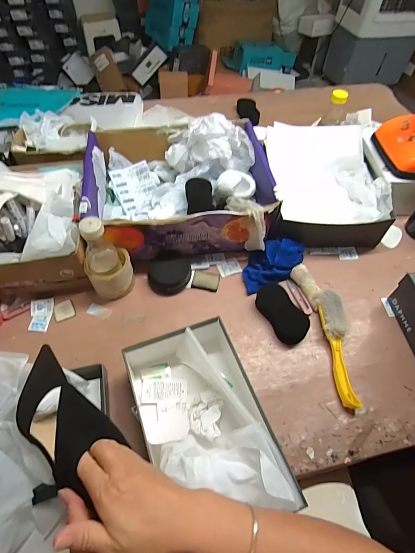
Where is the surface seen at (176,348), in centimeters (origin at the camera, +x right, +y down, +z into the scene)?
(-5.9, 13.6, 60.1)

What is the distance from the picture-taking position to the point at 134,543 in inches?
10.98

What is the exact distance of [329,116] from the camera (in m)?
0.843

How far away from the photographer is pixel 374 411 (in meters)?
0.558

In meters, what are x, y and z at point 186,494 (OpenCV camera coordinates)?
(-0.020, 0.212, 0.311)

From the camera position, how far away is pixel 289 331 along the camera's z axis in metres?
0.636

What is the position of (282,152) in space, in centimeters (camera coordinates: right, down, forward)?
(19.7, -32.3, 83.6)

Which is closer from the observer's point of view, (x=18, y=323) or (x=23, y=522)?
(x=23, y=522)

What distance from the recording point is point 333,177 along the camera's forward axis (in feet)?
2.623

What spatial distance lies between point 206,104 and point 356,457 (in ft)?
3.719

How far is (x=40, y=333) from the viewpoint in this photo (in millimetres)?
635

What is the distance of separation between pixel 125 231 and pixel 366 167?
0.595 m

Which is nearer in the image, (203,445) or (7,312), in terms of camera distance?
(203,445)

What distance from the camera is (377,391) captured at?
580 millimetres

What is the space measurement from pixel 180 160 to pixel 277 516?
0.719m

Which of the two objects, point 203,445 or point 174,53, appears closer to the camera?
point 203,445

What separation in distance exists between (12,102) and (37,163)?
1.519 feet

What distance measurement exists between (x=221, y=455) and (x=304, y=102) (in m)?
1.154

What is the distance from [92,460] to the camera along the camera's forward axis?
0.330 metres

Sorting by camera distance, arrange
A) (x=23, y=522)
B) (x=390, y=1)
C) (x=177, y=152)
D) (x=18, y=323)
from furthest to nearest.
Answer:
1. (x=390, y=1)
2. (x=177, y=152)
3. (x=18, y=323)
4. (x=23, y=522)

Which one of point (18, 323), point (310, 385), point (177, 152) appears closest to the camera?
point (310, 385)

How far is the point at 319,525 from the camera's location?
0.310m

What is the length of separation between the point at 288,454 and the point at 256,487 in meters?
0.137
